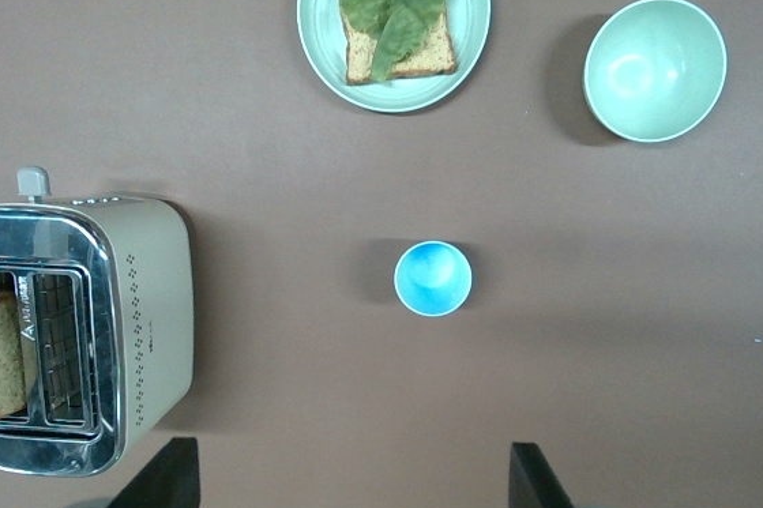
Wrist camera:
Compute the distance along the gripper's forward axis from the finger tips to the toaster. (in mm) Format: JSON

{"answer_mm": 325}

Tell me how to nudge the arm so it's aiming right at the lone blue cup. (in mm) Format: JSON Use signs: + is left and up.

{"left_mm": -58, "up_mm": 15}

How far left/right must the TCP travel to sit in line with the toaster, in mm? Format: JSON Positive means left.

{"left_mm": 287}

